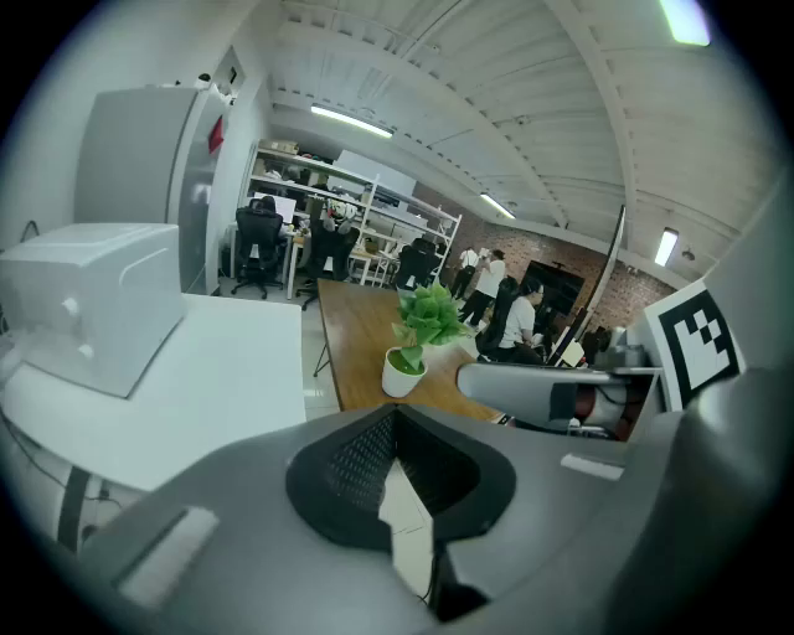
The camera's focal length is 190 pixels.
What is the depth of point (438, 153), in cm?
290.3
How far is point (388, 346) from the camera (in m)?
0.65
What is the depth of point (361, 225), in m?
2.99
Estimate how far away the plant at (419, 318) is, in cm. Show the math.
True span ≈ 14.4 cm
Edges: (399, 293), (441, 344)
Apparent span = √((441 − 399)² + (344 − 293)²) = 66 px
Depth = focal length × true span / apparent span = 190 × 14.4 / 66 = 41.5 cm
